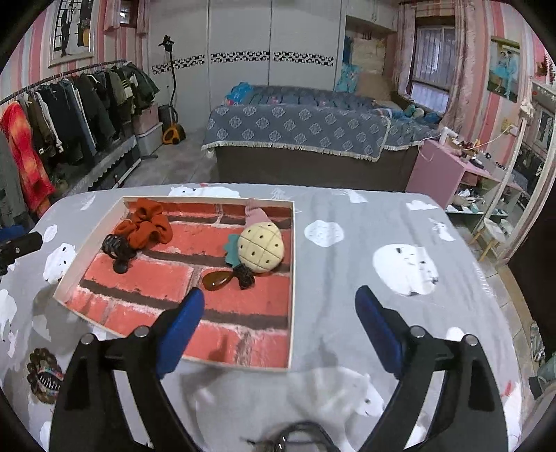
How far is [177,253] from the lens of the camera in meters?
0.281

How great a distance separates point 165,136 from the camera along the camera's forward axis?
102.47 inches

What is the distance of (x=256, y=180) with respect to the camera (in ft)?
5.292

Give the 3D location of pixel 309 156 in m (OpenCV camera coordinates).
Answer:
(0.223, -0.515, 1.474)

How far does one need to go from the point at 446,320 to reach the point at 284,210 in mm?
293

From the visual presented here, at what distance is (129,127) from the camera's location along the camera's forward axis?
191.1 cm

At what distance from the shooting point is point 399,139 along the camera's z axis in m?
1.386

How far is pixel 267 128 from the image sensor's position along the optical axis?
4.320 ft

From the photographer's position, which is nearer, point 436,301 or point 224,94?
point 436,301

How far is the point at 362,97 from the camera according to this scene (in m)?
2.626

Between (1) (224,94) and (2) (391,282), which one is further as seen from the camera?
(1) (224,94)

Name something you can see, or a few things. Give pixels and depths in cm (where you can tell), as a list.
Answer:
- black hair tie (244,274)
- tray (289,277)
- brown teardrop clip (215,280): 24.3 cm
- dark cord (295,434)
- pineapple plush (260,248): 24.7 cm

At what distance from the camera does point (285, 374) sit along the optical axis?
172mm

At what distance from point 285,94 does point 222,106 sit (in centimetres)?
172.4

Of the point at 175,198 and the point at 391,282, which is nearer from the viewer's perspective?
the point at 391,282

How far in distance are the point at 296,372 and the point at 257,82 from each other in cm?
345.4

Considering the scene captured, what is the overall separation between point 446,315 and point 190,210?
0.425 meters

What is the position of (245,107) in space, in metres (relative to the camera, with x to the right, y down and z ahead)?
(-0.212, -0.782, 1.227)
